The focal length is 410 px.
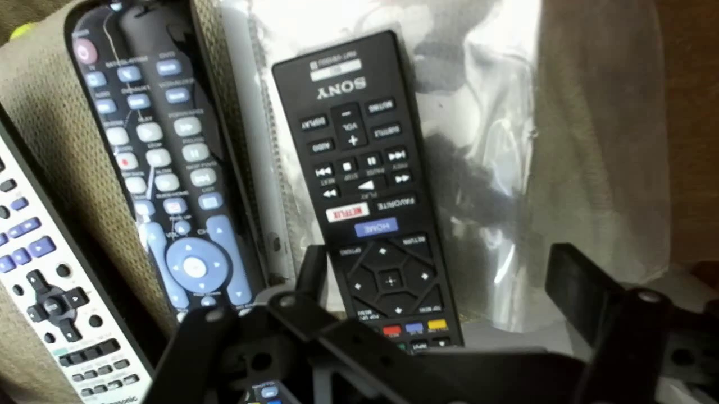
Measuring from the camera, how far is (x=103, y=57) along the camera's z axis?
0.465ft

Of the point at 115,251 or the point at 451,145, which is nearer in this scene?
the point at 451,145

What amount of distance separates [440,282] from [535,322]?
47 millimetres

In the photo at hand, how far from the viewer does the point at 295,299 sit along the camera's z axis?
11.5 cm

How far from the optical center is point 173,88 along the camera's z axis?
5.61 inches

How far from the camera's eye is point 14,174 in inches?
7.05

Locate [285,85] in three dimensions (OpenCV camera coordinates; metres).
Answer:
(-0.027, -0.043, 0.146)

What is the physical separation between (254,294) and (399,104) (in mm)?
97

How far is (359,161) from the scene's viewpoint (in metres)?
0.15

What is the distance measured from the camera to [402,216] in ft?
0.51

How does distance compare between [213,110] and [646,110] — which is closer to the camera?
[213,110]

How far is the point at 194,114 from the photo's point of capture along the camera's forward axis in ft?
0.48

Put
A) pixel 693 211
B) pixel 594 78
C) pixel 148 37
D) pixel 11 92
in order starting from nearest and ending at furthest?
pixel 148 37, pixel 594 78, pixel 11 92, pixel 693 211

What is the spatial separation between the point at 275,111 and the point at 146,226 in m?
0.07

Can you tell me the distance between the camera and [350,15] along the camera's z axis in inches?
5.87

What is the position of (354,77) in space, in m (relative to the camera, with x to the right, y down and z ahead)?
(-0.003, -0.044, 0.141)

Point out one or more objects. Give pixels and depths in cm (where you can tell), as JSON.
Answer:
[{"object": "silver remote", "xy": [53, 306], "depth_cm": 19.4}, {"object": "clear plastic bag", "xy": [488, 169]}, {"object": "black Sony remote", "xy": [360, 163], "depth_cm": 15.1}]

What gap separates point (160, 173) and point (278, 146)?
0.05 m
